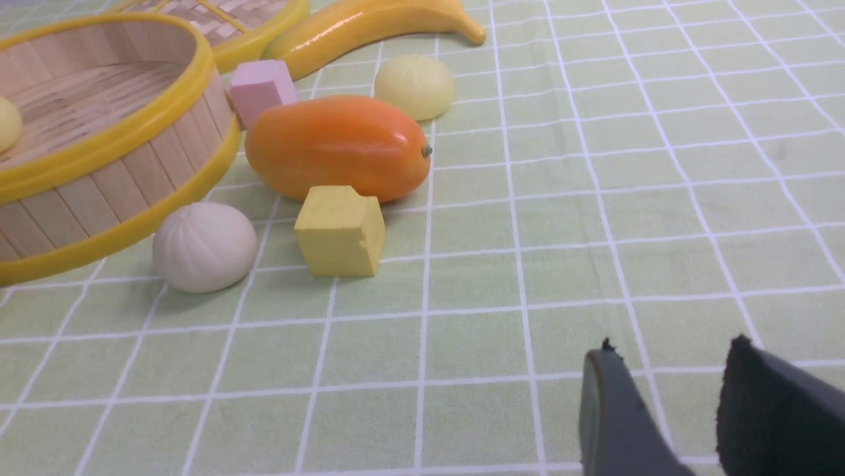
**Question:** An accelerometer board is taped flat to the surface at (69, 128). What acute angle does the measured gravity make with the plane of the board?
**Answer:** Approximately 88 deg

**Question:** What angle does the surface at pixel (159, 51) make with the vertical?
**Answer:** Approximately 3 deg

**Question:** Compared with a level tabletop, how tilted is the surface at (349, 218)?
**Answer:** Approximately 1 deg

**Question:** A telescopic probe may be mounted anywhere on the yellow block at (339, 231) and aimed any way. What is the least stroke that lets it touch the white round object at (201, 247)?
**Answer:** Approximately 3.2 cm

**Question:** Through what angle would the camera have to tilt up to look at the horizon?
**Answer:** Approximately 42 deg

